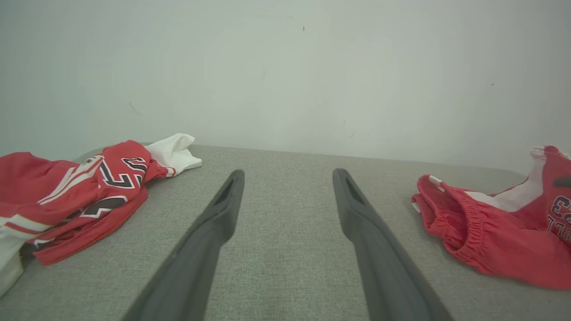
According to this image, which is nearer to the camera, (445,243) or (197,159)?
(445,243)

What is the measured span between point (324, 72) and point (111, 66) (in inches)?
19.69

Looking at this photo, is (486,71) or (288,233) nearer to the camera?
(288,233)

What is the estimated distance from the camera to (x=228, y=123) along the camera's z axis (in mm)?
569

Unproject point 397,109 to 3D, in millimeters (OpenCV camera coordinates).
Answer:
(305, -126, 600)

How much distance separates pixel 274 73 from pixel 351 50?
194 mm

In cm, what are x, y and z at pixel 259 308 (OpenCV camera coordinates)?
(-2.2, 12.4, 17.3)

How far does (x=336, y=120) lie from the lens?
1.959 feet

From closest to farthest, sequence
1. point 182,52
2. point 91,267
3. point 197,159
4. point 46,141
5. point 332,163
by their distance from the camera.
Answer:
1. point 91,267
2. point 197,159
3. point 332,163
4. point 182,52
5. point 46,141

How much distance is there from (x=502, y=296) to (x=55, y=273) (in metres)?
0.418

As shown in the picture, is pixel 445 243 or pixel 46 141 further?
pixel 46 141

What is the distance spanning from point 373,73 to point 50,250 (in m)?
0.640

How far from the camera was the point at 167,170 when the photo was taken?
29.7 cm

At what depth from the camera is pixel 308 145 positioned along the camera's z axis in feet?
2.034

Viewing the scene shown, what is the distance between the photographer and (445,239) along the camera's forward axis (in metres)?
0.243

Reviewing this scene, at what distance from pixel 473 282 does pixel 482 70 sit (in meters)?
0.619

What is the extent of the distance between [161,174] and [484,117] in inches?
33.45

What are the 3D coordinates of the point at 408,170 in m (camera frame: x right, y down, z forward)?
(0.242, 0.032, 0.431)

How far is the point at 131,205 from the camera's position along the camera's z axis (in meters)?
0.239

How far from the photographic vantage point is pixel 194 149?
411mm

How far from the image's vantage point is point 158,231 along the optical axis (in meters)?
0.224

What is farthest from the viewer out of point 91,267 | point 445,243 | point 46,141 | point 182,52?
point 46,141

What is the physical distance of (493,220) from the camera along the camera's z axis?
223 mm
